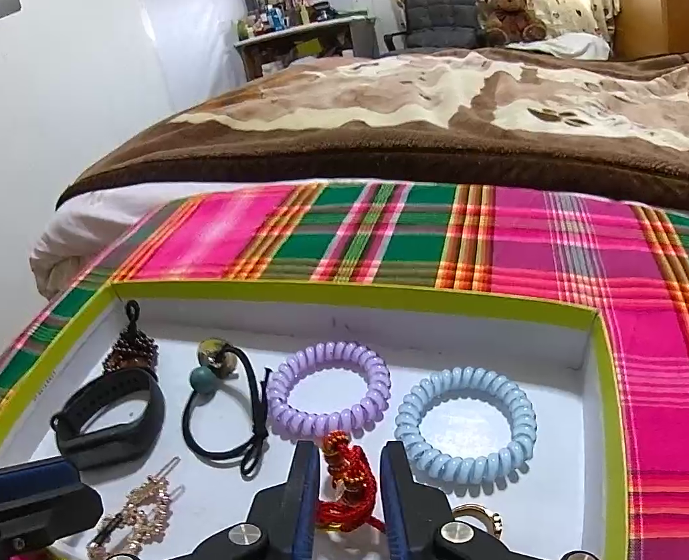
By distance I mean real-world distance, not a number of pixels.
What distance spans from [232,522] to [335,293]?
108 mm

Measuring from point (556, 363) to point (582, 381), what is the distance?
1.4cm

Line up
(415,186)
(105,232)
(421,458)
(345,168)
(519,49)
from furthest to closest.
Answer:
(519,49) → (105,232) → (345,168) → (415,186) → (421,458)

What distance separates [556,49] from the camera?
167.7 centimetres

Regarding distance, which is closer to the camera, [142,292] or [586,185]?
[142,292]

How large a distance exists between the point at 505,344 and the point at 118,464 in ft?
0.611

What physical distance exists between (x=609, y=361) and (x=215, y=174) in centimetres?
55.0

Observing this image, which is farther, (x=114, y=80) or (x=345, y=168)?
(x=114, y=80)

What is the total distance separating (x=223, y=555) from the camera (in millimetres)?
62

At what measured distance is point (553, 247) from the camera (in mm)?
237

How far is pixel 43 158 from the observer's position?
3.811 ft

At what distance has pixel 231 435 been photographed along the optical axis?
0.165 meters

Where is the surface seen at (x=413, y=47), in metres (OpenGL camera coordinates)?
(0.373, 1.327, -2.042)

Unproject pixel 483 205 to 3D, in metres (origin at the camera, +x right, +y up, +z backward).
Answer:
(0.101, 0.057, -0.287)

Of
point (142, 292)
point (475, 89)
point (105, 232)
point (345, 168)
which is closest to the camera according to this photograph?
point (142, 292)

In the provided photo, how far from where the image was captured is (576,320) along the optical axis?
14.8cm

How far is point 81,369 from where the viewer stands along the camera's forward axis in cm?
21.6

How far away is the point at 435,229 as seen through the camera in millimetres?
273

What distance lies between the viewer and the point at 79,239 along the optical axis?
1.968ft

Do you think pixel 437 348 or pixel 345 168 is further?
pixel 345 168

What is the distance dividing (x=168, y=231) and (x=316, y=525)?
12.47 inches

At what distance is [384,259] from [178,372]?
13.8cm

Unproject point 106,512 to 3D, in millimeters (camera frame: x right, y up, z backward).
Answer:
(-107, -98, -139)
